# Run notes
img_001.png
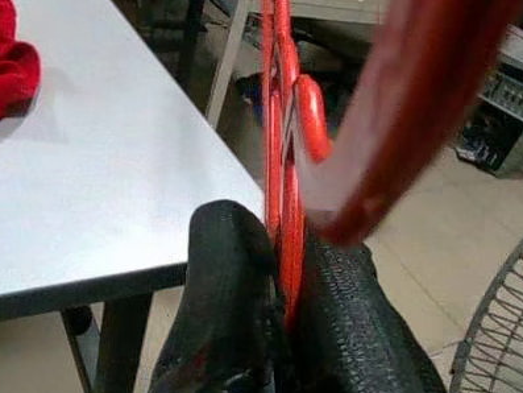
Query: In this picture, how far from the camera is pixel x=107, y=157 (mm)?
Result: 312 mm
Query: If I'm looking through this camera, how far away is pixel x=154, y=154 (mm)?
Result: 330 mm
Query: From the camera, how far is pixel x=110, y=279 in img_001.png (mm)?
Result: 245 mm
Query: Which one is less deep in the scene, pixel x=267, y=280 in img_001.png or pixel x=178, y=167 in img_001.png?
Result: Pixel x=267, y=280 in img_001.png
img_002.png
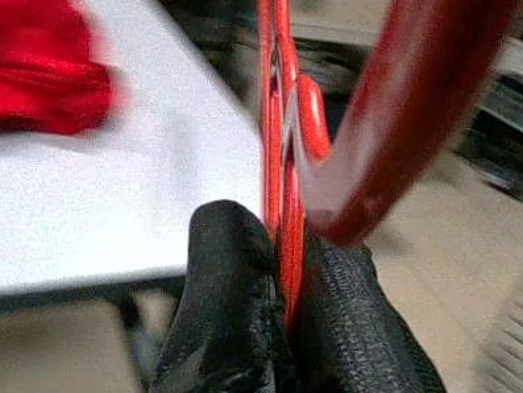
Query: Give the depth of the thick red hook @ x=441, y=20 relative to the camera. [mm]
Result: 42 mm
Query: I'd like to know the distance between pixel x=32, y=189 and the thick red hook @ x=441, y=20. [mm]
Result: 299 mm
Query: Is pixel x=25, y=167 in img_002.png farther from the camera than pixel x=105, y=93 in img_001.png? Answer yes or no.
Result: No
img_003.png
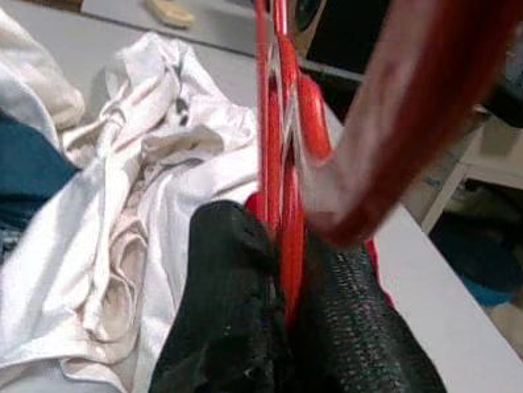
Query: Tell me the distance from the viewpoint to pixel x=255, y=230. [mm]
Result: 76 mm
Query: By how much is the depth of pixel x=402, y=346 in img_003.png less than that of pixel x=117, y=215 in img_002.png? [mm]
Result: 246 mm
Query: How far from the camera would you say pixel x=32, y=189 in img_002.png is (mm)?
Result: 302 mm
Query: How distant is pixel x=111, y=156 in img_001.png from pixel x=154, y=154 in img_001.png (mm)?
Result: 28 mm
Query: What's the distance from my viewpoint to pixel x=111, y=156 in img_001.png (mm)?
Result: 313 mm
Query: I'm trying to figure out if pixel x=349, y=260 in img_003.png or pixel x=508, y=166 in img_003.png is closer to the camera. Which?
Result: Pixel x=349, y=260 in img_003.png
